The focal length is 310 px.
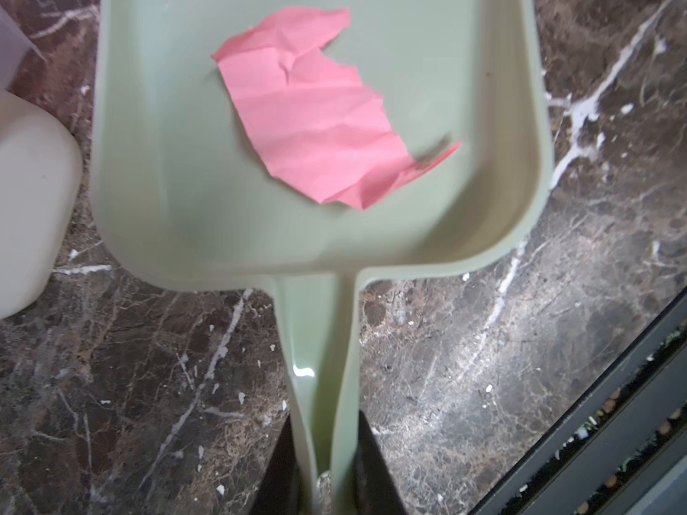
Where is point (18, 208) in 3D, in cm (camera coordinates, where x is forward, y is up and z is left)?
(21.9, 3.4, 24.5)

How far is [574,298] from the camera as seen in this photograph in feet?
0.703

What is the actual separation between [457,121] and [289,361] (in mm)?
88

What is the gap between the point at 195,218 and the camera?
0.104m

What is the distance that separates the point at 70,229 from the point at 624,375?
443mm

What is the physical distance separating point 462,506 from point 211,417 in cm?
19.4

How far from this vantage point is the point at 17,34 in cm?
16.9

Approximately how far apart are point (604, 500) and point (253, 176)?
0.282 meters

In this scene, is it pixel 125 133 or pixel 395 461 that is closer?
pixel 125 133

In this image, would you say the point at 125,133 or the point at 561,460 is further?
the point at 561,460

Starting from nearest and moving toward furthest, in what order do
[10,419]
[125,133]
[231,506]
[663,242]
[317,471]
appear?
[317,471] < [125,133] < [663,242] < [231,506] < [10,419]

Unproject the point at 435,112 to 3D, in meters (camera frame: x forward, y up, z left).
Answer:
(0.105, 0.046, -0.031)

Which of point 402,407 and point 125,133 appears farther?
point 402,407

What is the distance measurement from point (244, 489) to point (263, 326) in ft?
0.391

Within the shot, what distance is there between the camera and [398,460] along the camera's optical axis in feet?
0.744

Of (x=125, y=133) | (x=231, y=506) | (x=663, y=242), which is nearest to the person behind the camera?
(x=125, y=133)

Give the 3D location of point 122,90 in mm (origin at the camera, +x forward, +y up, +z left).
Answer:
(92, 49, 69)

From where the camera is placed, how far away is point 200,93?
0.348ft

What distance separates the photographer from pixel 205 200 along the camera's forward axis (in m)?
0.105

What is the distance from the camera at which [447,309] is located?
0.737ft

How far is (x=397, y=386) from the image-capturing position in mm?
228

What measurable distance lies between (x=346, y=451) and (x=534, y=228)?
20.4 centimetres

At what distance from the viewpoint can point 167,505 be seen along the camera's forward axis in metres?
0.250
